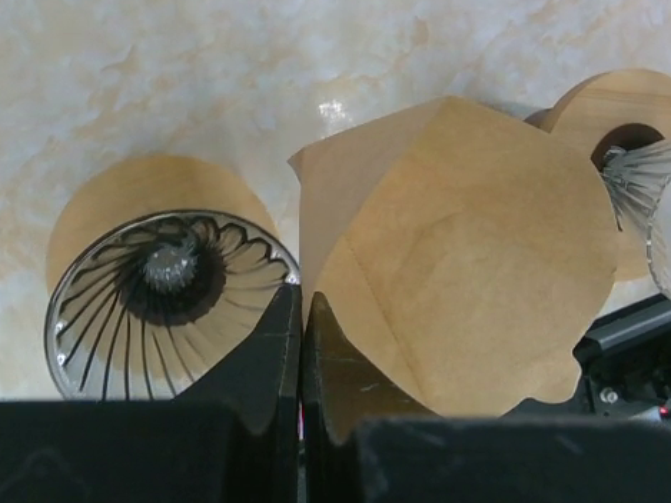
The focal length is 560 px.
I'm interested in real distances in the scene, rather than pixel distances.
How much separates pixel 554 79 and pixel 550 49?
2.4cm

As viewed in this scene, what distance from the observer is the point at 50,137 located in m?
0.350

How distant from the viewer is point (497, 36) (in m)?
0.439

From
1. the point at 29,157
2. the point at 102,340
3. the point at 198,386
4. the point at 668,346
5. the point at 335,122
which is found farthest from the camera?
the point at 668,346

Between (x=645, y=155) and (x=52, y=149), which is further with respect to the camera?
(x=52, y=149)

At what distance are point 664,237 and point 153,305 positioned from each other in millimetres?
242

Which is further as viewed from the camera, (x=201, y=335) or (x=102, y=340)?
(x=201, y=335)

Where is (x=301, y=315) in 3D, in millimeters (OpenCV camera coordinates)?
(-8, 14, 123)

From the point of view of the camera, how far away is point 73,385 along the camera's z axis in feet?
0.727

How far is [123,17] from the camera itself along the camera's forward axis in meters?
0.352

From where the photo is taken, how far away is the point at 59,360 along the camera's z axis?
21.5 cm

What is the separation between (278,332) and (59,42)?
0.323m

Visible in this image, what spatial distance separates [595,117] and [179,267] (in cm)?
23.9

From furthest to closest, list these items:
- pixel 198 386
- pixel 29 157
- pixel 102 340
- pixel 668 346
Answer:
1. pixel 668 346
2. pixel 29 157
3. pixel 102 340
4. pixel 198 386

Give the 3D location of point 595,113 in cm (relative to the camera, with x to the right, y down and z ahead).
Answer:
(14.0, -7.5, 30.8)

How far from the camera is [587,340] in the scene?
20.42 inches

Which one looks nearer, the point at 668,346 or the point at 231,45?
the point at 231,45

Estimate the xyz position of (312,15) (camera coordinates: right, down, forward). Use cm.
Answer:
(-1.6, -16.8, 39.1)

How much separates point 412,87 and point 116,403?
0.418 meters

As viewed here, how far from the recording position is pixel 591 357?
51.7cm

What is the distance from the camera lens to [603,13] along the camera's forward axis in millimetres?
466

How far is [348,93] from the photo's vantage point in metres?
0.409

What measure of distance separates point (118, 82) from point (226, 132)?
3.10 inches
